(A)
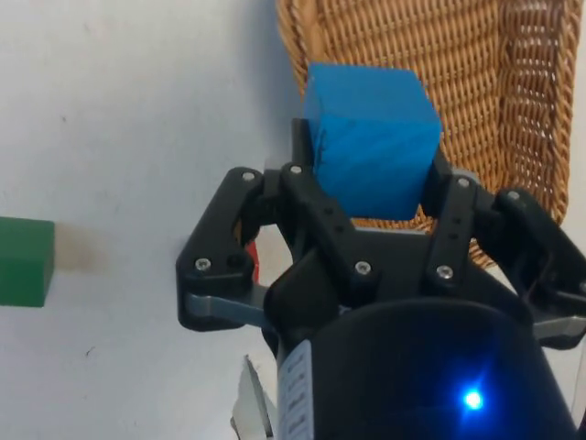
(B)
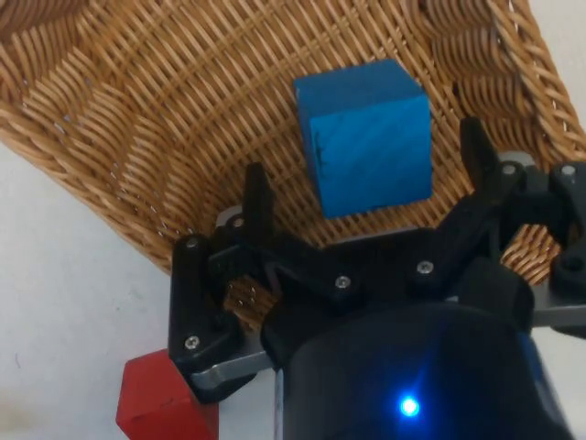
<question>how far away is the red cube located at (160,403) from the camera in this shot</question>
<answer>346 millimeters</answer>
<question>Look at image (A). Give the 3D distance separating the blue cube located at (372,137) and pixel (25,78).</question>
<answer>301 millimeters</answer>
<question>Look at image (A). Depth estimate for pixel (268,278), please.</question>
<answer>530 millimeters</answer>
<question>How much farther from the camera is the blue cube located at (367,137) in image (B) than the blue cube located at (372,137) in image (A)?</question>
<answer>41 millimeters</answer>
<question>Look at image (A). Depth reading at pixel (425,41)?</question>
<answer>405 millimeters</answer>
